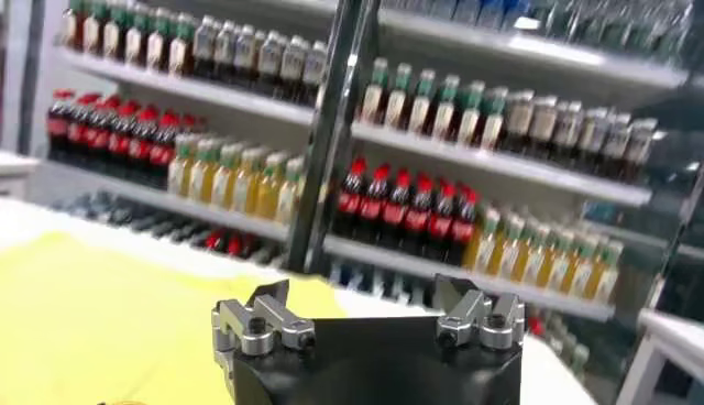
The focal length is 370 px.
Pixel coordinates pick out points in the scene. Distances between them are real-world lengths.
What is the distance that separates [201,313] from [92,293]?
4.06 inches

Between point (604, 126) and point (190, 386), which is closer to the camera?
point (190, 386)

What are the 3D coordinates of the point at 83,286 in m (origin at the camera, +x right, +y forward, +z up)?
(-0.259, 0.343, -0.075)

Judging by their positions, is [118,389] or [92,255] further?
[92,255]

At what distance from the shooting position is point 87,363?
26.6cm

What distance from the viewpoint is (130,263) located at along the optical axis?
0.388 m

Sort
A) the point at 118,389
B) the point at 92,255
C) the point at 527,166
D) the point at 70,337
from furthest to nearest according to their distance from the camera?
the point at 527,166 → the point at 92,255 → the point at 70,337 → the point at 118,389

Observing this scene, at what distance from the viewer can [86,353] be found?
274mm

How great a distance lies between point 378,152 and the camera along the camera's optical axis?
38.34 inches

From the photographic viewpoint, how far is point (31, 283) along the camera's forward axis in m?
0.333

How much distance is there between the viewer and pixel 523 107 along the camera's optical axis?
2.565 feet

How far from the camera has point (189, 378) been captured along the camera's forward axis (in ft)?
0.882

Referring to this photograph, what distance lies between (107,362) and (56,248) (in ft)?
0.645

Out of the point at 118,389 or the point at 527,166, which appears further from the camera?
the point at 527,166

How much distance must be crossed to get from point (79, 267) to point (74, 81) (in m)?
1.185

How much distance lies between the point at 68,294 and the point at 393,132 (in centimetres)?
59.5

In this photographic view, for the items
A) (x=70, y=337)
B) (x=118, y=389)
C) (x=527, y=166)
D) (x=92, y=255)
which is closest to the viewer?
(x=118, y=389)

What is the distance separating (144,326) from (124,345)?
0.078 ft

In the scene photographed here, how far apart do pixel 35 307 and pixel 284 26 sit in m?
0.891

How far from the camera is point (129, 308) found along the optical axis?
0.325 metres

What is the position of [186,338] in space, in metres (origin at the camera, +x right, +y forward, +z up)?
(-0.142, 0.304, -0.110)

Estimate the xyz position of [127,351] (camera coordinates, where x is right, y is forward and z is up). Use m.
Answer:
(-0.178, 0.281, -0.112)

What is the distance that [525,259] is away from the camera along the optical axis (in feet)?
2.487
